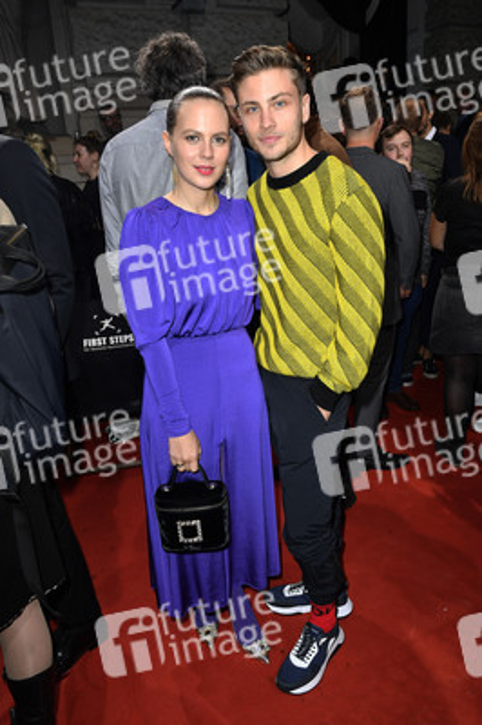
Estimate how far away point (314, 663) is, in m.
1.56
